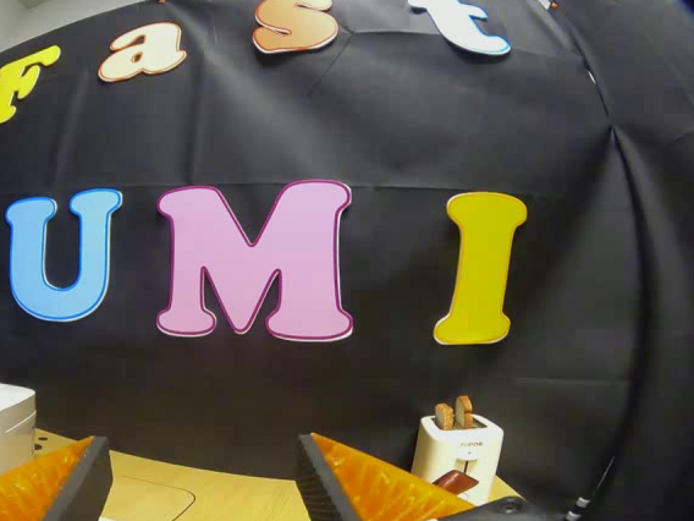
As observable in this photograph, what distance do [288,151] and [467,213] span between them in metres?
0.353

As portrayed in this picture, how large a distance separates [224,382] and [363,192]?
466mm

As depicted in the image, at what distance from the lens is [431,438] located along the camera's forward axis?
558mm

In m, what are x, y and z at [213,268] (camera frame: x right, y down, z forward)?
(-0.235, 0.016, 0.661)

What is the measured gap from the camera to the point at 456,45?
0.759 m

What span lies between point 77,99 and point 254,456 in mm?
1011

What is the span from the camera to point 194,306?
658 mm

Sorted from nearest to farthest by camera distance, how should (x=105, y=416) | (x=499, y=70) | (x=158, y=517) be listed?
(x=158, y=517) < (x=105, y=416) < (x=499, y=70)

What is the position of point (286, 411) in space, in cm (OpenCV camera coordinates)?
(-9.6, 31.7, 67.7)

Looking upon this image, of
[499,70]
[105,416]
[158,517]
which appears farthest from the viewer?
[499,70]

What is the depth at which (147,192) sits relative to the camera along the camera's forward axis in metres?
0.675

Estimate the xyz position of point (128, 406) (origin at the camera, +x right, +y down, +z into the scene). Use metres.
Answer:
(-0.423, 0.348, 0.656)

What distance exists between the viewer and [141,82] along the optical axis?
73.6cm

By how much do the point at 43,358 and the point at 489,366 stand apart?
0.917 metres

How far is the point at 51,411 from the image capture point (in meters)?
0.630

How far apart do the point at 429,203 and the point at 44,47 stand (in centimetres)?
117.4

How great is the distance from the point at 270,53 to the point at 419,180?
456 millimetres

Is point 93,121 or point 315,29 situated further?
point 315,29

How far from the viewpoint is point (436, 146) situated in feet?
2.336

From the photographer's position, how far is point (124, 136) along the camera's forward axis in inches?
27.49

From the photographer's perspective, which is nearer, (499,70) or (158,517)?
(158,517)

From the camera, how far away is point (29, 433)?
0.390 metres

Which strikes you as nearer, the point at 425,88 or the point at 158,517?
the point at 158,517
